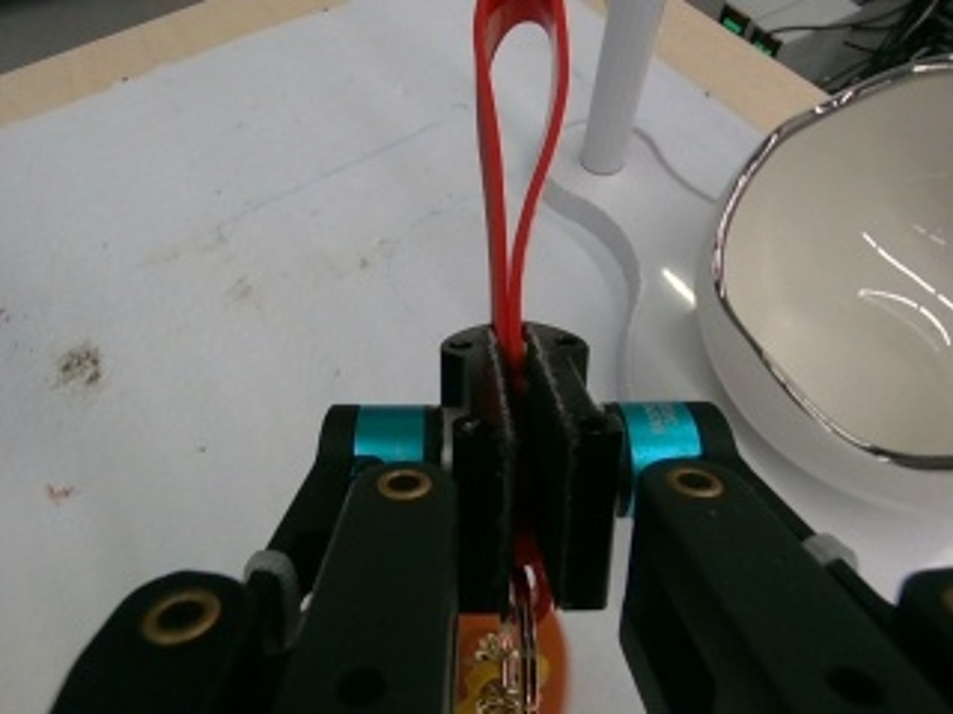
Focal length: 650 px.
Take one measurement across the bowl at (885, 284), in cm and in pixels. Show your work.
Real size ≈ 12.9 cm
Opposite edges: (884, 75), (884, 501)
Size in pixels = 501 - 75 = 426 px
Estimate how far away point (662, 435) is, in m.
0.082
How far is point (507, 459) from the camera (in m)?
0.080
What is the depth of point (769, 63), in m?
0.382
